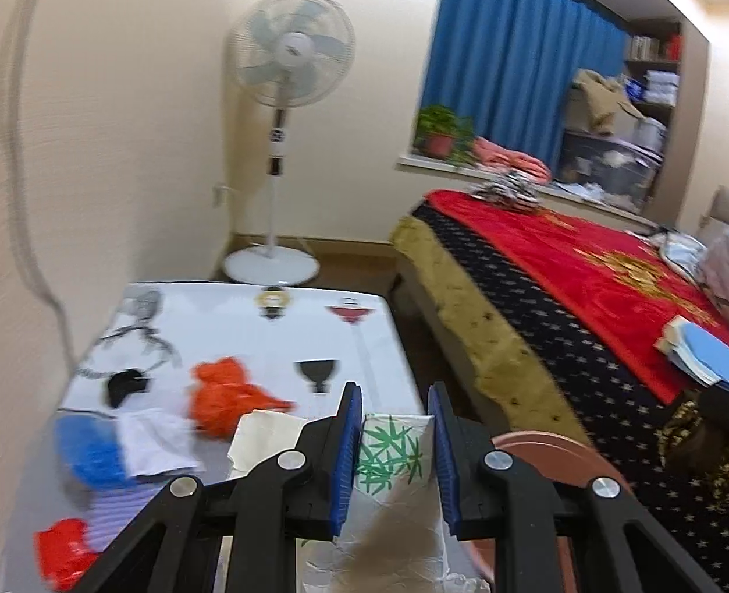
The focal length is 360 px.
[request] camera to the surface at 580,417 distance pls
Answer in centimetres.
[reply] 41.9 centimeters
[request] What's the distance from my viewpoint to the surface at 337,56? Answer in centimetres.
[reply] 105.1 centimeters
[request] The surface at 531,17: how much farther than the surface at 578,529? Answer in centimetres.
[reply] 166.0 centimeters
[request] please estimate depth for the surface at 444,329
Answer in centimetres.
[reply] 90.4 centimeters
[request] If you measured straight from the surface at 337,56 to the surface at 444,329 with a ruler, what would you get? Answer in centimetres.
[reply] 98.5 centimeters
